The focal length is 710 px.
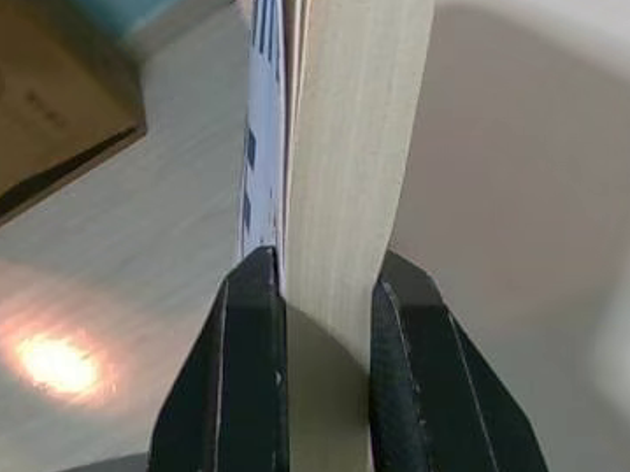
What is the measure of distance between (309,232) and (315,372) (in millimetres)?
19

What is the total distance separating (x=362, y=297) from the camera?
0.089 metres

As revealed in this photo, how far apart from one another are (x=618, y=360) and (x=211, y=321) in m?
0.157

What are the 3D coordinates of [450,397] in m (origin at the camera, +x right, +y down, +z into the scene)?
(0.014, 0.016, 0.076)

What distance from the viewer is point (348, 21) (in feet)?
0.254

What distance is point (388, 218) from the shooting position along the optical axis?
85 mm

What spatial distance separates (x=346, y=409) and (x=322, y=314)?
14 mm

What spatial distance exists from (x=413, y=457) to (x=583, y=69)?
0.243 meters

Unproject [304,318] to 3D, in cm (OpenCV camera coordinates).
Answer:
(-0.1, 1.0, 8.9)

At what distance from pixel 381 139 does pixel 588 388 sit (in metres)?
0.154

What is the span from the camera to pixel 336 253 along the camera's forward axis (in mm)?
86

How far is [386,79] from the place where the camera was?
80 mm

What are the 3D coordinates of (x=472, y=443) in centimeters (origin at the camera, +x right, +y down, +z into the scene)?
(1.5, 2.0, 7.2)

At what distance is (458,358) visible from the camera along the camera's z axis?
0.080 m

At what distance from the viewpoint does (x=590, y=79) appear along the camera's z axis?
275mm

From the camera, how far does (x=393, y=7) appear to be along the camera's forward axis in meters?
0.077

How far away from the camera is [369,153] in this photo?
83 mm
